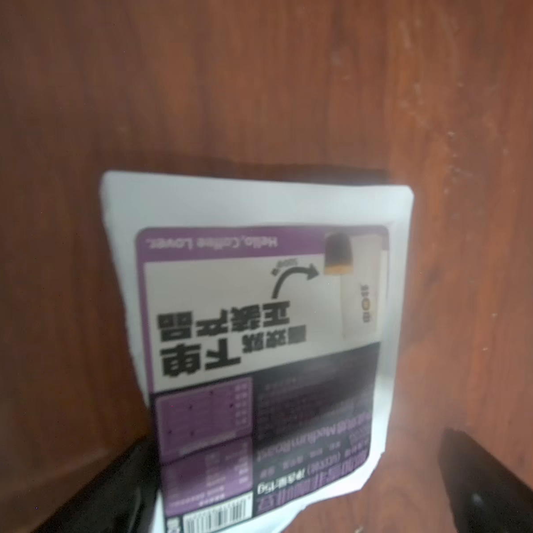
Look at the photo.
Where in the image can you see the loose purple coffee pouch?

(x=262, y=323)

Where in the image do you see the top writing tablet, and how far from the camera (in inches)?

can't see any top writing tablet

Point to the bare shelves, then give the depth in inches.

not found

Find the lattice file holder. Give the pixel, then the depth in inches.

not found

